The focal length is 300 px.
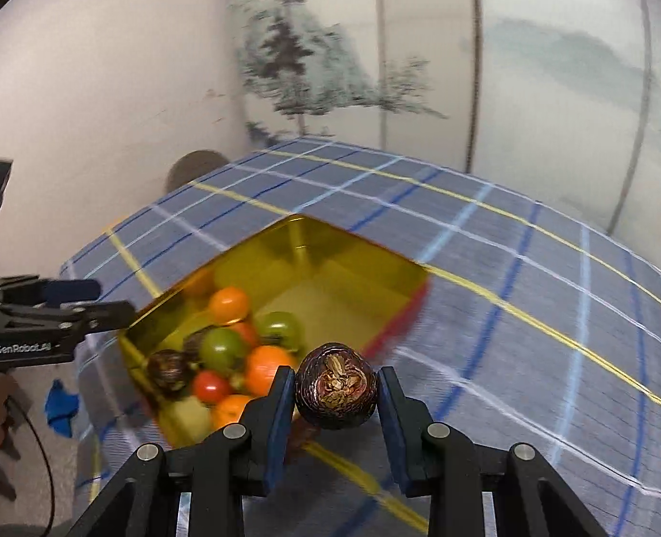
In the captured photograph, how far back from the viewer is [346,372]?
0.106m

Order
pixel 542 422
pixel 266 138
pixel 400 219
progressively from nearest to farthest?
pixel 542 422 < pixel 400 219 < pixel 266 138

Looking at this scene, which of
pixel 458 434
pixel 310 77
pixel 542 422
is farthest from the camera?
pixel 310 77

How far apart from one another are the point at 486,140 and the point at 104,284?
982 millimetres

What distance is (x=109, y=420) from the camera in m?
0.187

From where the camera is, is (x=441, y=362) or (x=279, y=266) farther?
(x=279, y=266)

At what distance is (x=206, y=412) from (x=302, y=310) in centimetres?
13.1

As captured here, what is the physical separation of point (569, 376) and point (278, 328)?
0.878ft

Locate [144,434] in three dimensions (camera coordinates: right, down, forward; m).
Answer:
(-0.159, 0.134, 0.182)

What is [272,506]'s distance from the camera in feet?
0.465

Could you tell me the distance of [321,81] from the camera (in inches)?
47.87

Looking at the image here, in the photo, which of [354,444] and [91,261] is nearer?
[354,444]

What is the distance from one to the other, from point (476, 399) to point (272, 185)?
1.569ft

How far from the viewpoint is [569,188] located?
2.036 feet

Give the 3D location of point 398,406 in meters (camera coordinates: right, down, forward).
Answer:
(0.022, 0.044, 0.085)

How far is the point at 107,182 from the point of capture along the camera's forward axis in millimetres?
1242

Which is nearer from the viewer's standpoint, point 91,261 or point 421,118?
point 91,261

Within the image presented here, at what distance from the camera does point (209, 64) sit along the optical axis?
4.554 ft

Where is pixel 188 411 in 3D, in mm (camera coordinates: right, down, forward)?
(-118, 115, 203)

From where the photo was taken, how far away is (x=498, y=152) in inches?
28.93

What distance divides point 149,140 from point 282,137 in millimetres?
793

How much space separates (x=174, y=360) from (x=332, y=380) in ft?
0.587

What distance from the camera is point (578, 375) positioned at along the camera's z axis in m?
0.190
